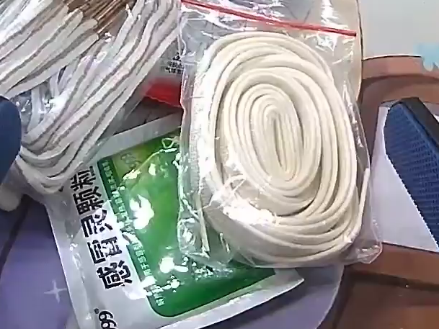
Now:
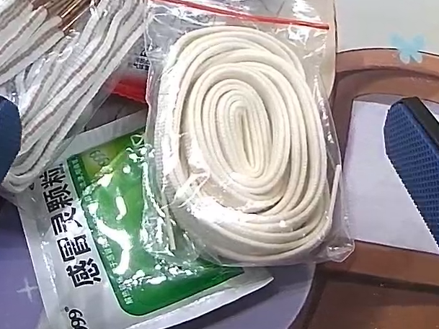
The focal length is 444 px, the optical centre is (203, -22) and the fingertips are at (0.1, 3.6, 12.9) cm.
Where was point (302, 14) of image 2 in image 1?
[330, 20]
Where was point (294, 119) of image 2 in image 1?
[325, 124]
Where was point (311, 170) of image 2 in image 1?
[342, 173]
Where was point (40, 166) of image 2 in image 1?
[72, 168]
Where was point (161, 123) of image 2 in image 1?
[196, 126]
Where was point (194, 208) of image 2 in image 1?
[230, 210]
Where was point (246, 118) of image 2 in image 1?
[278, 122]
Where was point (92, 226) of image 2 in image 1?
[123, 228]
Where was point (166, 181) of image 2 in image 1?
[202, 183]
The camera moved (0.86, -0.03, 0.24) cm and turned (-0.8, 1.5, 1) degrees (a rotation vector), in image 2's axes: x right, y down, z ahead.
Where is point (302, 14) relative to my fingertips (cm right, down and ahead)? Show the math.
In image 1: (330, 20)
Lens distortion: too large to triangulate
Depth by eye ≈ 18.5 cm
Right of the camera = (x - centre x) · depth / focal length = (302 - 203) · 18.5 / 444 = 4.1 cm
Down from the camera = (y - centre y) · depth / focal length = (14 - (-22)) · 18.5 / 444 = 1.5 cm
From the fingertips = (right, down, depth) - fingertips = (4.1, 1.5, 18.5) - (0.1, 3.6, 12.9) = (4.0, -2.1, 5.6) cm
Between the fingers? no
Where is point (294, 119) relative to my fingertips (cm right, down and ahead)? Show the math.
In image 1: (325, 124)
Lens distortion: too large to triangulate
Depth by eye ≈ 14.4 cm
Right of the camera ≈ 3.1 cm
Down from the camera ≈ 4.8 cm
From the fingertips = (right, down, depth) - fingertips = (3.1, 4.8, 14.4) - (0.1, 3.6, 12.9) = (3.0, 1.2, 1.5) cm
Between the fingers? maybe
